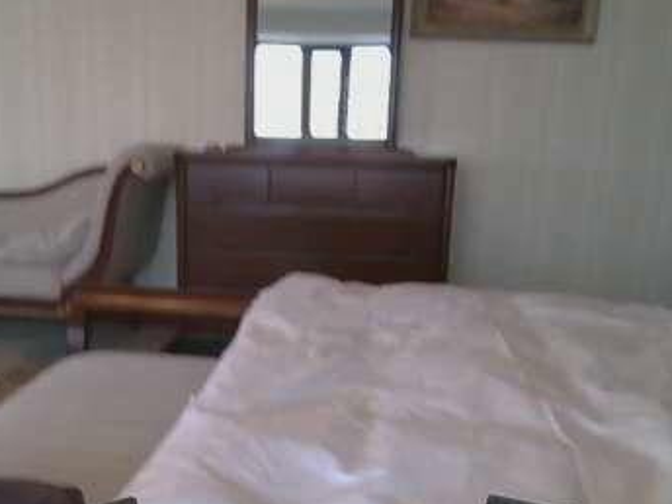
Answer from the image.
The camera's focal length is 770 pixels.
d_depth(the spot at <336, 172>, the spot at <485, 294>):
1.6 meters
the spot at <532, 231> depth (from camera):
3.8 meters
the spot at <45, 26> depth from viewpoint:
3.7 meters
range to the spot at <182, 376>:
1.6 meters
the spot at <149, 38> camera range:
3.7 meters
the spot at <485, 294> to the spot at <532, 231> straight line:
2.2 meters
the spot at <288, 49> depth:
3.7 meters
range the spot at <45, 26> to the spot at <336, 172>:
1.7 meters
